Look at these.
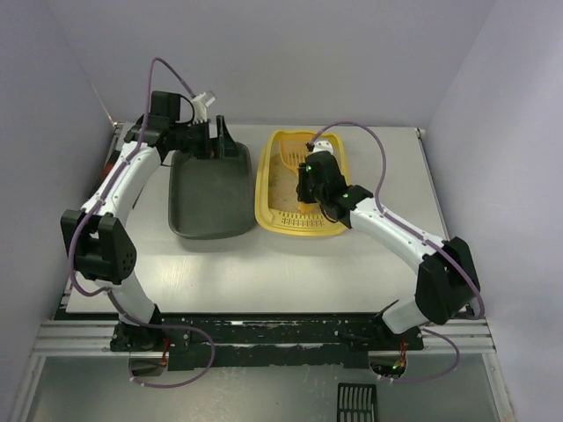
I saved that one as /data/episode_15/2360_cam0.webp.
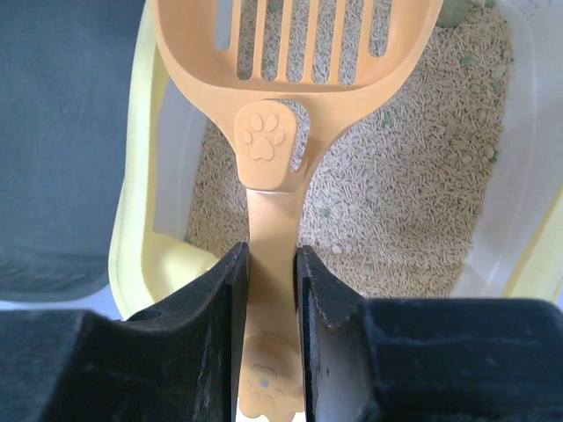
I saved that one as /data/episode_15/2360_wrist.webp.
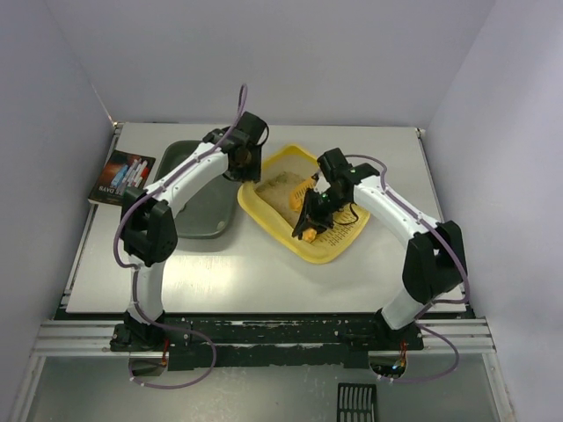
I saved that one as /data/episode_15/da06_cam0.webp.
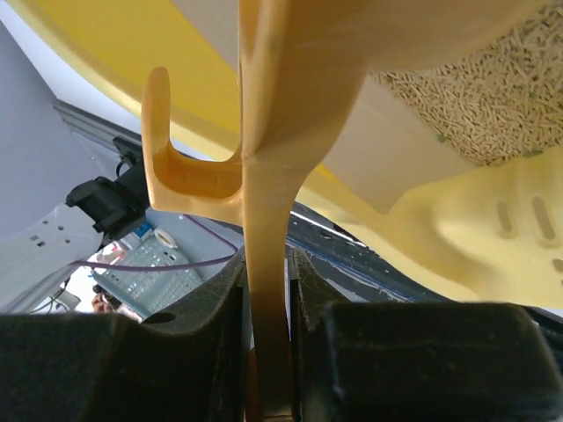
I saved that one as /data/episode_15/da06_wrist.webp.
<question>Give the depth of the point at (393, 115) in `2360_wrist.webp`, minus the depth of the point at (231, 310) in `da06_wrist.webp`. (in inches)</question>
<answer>7</answer>
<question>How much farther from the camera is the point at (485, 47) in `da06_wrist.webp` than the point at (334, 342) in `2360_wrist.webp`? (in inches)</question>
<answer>4</answer>
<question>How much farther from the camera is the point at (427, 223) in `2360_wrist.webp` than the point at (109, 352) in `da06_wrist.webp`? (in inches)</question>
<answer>9</answer>
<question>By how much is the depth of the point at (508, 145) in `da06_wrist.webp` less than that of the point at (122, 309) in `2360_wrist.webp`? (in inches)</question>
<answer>2</answer>
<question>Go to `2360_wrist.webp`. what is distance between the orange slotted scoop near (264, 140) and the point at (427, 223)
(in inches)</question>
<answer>8</answer>
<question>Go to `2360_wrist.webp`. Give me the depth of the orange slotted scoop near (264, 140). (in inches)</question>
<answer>4</answer>
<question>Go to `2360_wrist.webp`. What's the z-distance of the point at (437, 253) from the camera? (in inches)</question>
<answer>11</answer>
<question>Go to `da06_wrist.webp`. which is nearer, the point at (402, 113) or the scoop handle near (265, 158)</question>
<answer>scoop handle near (265, 158)</answer>
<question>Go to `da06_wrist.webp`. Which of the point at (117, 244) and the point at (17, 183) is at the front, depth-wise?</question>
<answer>point at (17, 183)</answer>
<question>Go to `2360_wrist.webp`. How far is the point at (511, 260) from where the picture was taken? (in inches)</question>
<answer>9</answer>
